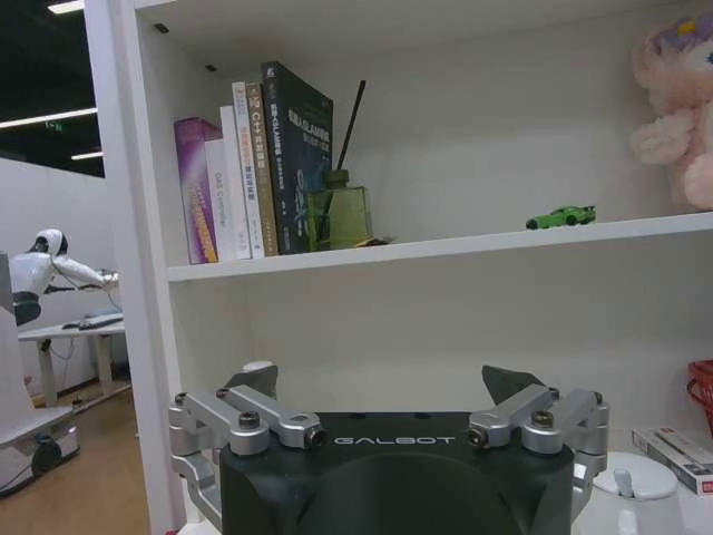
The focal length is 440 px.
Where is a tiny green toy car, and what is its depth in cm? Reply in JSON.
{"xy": [570, 216], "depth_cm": 52.1}
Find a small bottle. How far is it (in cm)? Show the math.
Pixel: (338, 211)
Edge pixels: (307, 212), (367, 206)
Size in the image = √((367 - 307)² + (212 - 206)²) = 60 px
Physical size ≈ 8.9 cm
Depth = focal length × physical size / size in the image = 440 × 8.9 / 60 = 65.3 cm
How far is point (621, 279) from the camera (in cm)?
70.1
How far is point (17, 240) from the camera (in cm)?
367.5
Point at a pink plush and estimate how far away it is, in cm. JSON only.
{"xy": [674, 56], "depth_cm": 58.9}
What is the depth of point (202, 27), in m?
0.60
